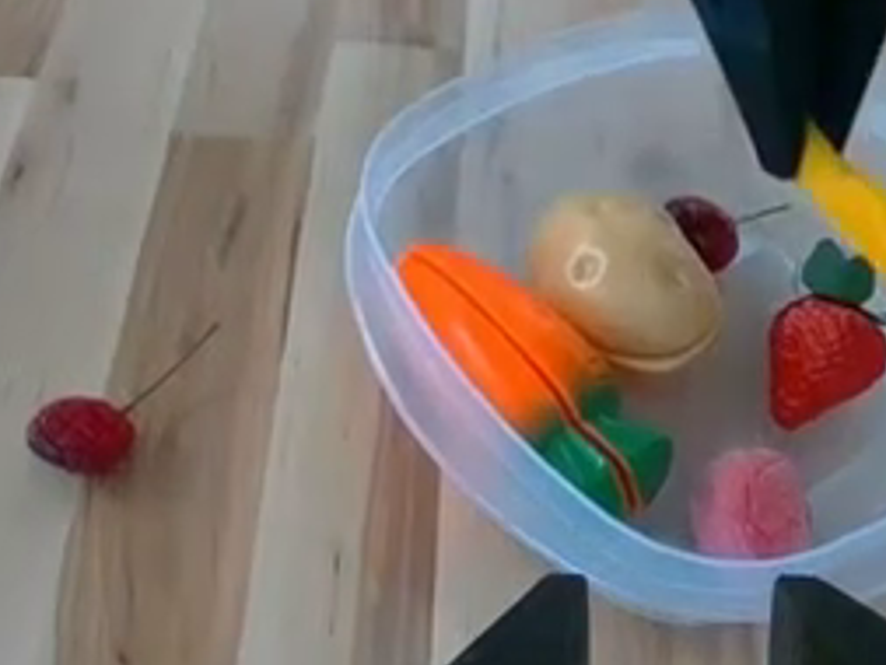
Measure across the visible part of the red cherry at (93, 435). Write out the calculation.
True size ≈ 2.4 cm
Edge pixels: (29, 435), (134, 435)
Size in pixels = 134 − 29 = 105 px
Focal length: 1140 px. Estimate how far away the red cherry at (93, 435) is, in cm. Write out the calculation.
Distance from the camera = focal length × true size ÷ size in pixels = 1140 × 2.4 ÷ 105 = 26.1 cm
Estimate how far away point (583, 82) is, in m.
0.381
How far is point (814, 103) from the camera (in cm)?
23.8
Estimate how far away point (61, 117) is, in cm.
34.7
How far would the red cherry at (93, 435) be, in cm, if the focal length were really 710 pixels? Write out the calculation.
Distance from the camera = focal length × true size ÷ size in pixels = 710 × 2.4 ÷ 105 = 16.2 cm
